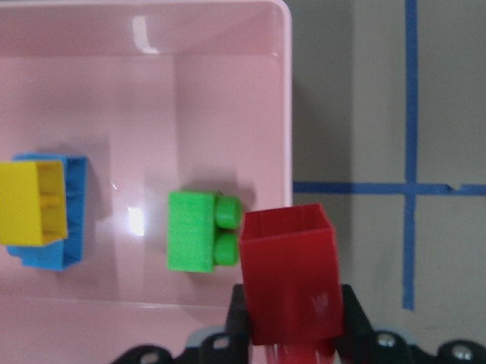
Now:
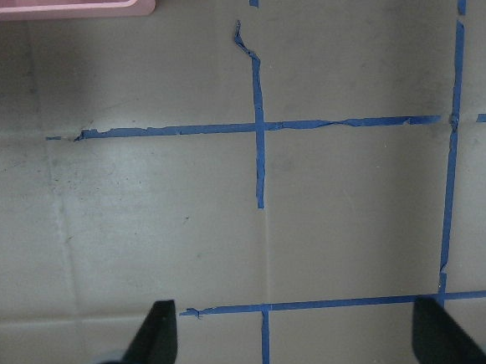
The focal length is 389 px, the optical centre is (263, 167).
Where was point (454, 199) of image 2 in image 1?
out of view
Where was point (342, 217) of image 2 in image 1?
out of view
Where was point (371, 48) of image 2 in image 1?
out of view
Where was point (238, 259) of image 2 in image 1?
out of view
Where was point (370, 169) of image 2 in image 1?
out of view
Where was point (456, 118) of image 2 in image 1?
out of view
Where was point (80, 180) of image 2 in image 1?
out of view
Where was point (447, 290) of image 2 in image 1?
out of view
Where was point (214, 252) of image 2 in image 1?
out of view
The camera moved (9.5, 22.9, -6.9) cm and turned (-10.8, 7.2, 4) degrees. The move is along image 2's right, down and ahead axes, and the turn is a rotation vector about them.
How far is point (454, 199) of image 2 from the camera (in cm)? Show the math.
In image 1: out of view, so can't triangulate
Estimated depth: about 50.0 cm
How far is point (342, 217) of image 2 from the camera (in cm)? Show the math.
In image 1: out of view, so can't triangulate
Estimated depth: about 49.7 cm
